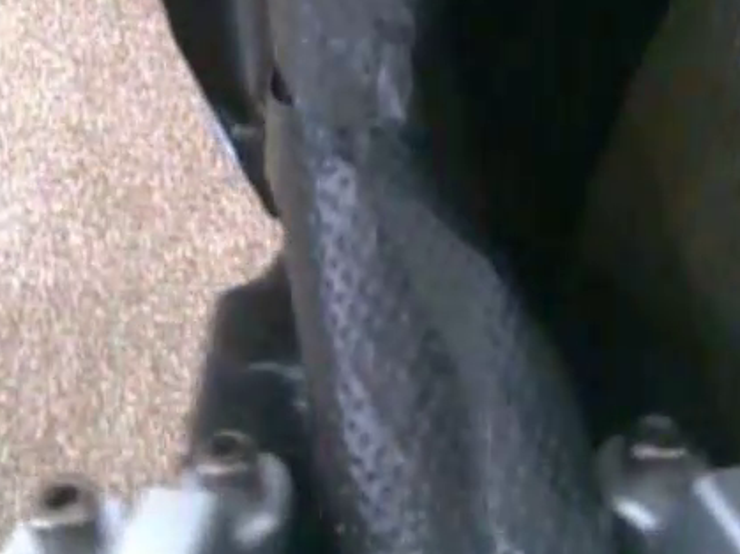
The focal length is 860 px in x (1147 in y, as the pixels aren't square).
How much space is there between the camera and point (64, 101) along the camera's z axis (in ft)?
1.104

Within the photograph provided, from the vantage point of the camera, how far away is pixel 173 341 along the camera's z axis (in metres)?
0.334

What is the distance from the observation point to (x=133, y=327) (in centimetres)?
33.1

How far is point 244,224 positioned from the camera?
1.140ft

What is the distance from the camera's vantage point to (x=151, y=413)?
329mm

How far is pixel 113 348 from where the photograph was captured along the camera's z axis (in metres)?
0.328

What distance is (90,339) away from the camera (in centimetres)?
32.7

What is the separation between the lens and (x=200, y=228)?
1.124 feet

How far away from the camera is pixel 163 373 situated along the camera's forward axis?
0.332 m
